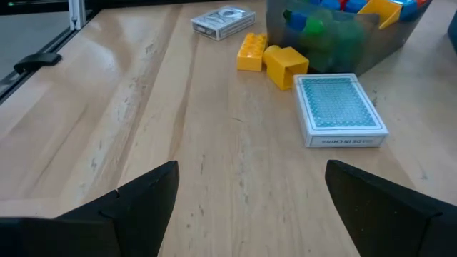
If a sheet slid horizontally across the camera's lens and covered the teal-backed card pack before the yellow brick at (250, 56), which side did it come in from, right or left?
Right.

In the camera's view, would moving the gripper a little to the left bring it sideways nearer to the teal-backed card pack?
No.

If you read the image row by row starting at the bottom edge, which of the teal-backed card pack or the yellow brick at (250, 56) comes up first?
The teal-backed card pack.

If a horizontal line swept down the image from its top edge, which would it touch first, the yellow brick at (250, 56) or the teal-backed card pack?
The yellow brick.

